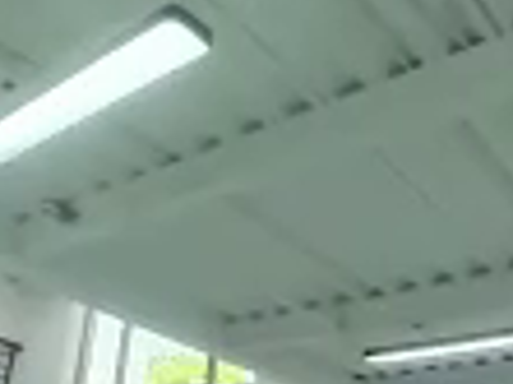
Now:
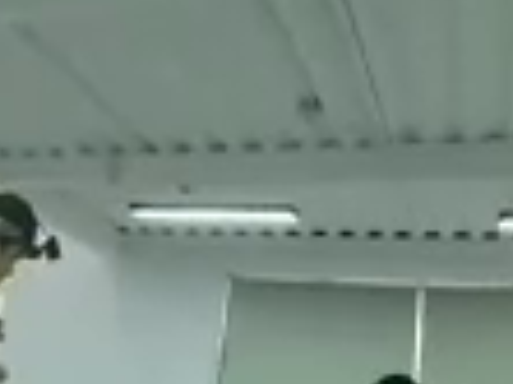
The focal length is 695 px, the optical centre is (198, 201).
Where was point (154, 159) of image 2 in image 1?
[382, 302]
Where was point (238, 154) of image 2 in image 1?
[465, 282]
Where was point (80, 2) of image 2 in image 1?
[283, 164]
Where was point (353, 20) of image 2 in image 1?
out of view
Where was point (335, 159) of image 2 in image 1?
out of view
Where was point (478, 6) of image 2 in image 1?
out of view
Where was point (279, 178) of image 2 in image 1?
out of view
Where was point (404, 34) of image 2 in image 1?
out of view
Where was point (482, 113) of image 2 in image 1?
out of view
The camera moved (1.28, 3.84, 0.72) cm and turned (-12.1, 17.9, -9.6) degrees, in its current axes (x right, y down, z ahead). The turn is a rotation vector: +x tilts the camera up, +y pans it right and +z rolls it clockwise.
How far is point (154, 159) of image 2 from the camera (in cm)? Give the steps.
In image 1: (382, 302)
Lens distortion: small
Without the rotation = (382, 302) rotated by (12.1, -17.9, 9.6) degrees = (154, 163)
Parallax in y = 163 − 159 = 4 px, too small to triangulate
Estimated depth ≈ 445.1 cm
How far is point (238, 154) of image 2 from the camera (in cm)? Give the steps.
In image 1: (465, 282)
Lens distortion: too large to triangulate
Estimated depth ≈ 423.5 cm
